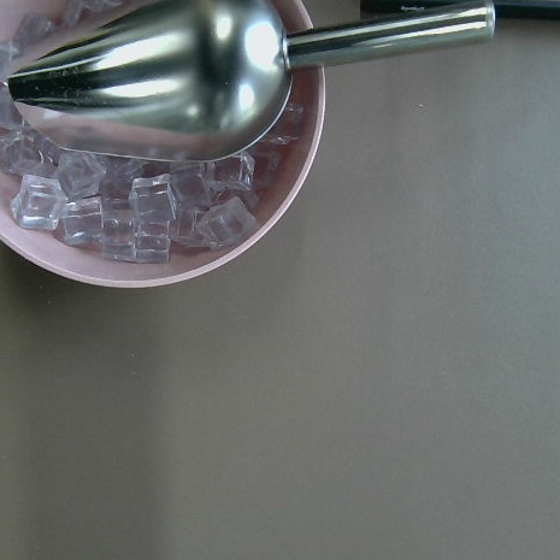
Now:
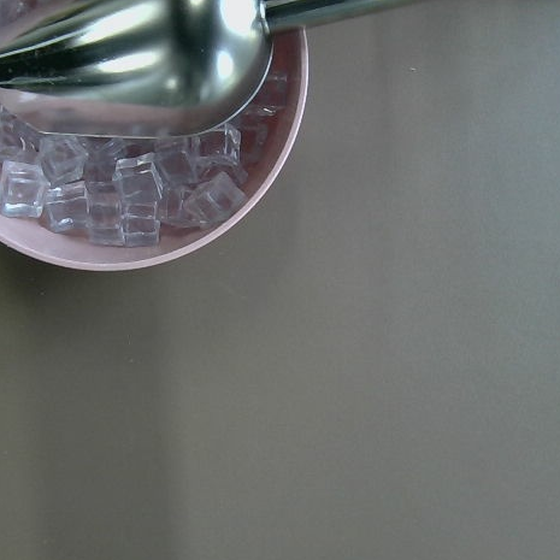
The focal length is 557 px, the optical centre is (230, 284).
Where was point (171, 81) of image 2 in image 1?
[192, 108]
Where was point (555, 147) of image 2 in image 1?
[553, 188]
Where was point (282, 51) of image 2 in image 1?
[300, 85]
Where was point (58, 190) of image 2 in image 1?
[73, 205]
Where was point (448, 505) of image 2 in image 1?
[435, 530]
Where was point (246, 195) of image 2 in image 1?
[257, 220]
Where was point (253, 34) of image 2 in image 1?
[275, 69]
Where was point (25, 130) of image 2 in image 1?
[45, 144]
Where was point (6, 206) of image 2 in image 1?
[24, 218]
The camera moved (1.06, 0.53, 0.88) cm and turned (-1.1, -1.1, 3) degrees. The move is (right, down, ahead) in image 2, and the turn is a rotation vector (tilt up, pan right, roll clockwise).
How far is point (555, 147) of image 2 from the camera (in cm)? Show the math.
Same point in image 1: (553, 188)
Lens distortion: small
Without the rotation = (553, 188) rotated by (1.1, 1.1, -3) degrees = (563, 158)
Shift in y = 158 − 147 = 11 px
Pixels from centre = 158 − 284 = -126 px
Depth = (focal length × move down − pixels from centre × move ahead) / shift = (557 × 0.53 − (-126) × 0.88) / 11 = (295.21 − (-110.88)) / 11 = 406.09 / 11 = 36.9 cm
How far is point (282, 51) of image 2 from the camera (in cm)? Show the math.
Same point in image 1: (300, 85)
Lens distortion: small
Without the rotation = (300, 85) rotated by (1.1, 1.1, -3) degrees = (301, 69)
Shift in x = 301 − 282 = 19 px
Pixels from centre = 301 − 230 = 71 px
Depth = (focal length × move right − pixels from centre × move ahead) / shift = (557 × 1.06 − 71 × 0.88) / 19 = (590.42 − 62.48) / 19 = 527.94 / 19 = 27.8 cm
